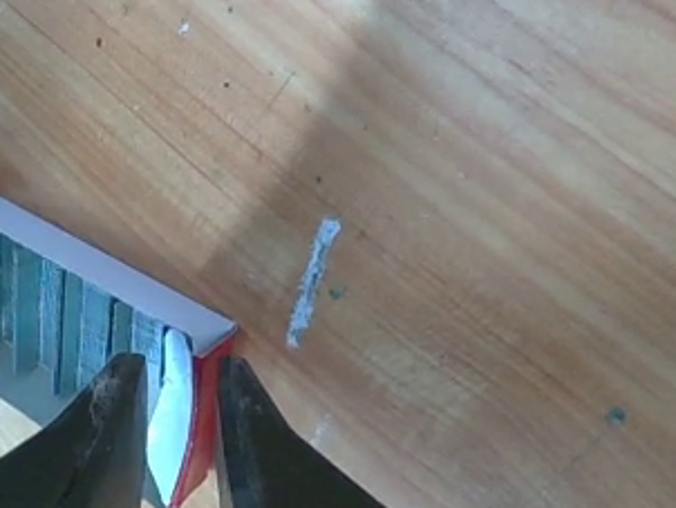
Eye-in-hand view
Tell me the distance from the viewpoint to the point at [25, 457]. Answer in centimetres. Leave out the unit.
9.4
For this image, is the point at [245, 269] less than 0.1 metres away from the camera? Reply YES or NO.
NO
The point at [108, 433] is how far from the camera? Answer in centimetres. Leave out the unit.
10.4
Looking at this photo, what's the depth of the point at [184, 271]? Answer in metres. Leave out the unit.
0.162
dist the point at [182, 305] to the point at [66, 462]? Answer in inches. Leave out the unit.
2.7
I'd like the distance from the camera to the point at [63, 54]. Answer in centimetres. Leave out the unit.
16.1
